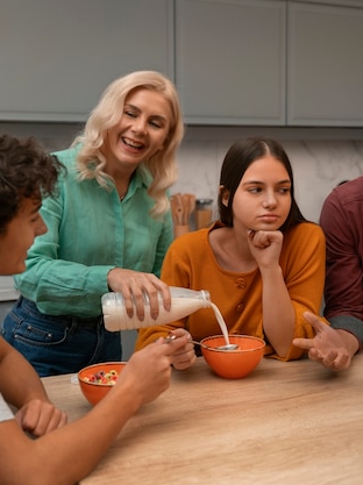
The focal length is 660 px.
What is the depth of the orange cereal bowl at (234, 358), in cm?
135.2
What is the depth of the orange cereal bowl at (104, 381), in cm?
125.3
